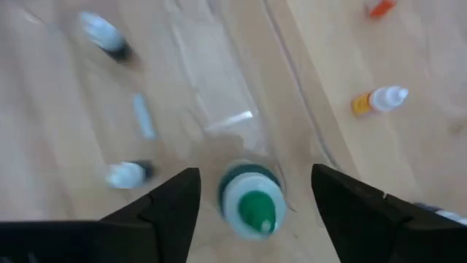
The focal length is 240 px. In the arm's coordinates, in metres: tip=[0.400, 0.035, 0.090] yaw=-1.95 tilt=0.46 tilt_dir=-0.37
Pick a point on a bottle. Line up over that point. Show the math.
Bottle: pixel (383, 99)
Spot straight below the gripper: (248, 164)
Error right in the picture ≈ 0.098 m
Error up in the picture ≈ 0.050 m
Picture right, in the arm's axes = (cos(yaw), sin(yaw)) = (cos(-1.95), sin(-1.95)) = (-0.370, -0.929)
Picture up, in the arm's axes = (-sin(yaw), cos(yaw)) = (0.929, -0.370)
Move = error right × picture right + error up × picture up = 0.098 × (-0.370, -0.929) + 0.050 × (0.929, -0.370) = (0.010, -0.110) m
Goal = tip + move = (0.400, 0.035) + (0.010, -0.110) = (0.410, -0.075) m
Distance to move = √(0.010² + (-0.110)²) = 0.110 m
Lined up before moving (within 0.02 m)? 0.110 ≥ 0.02, so no
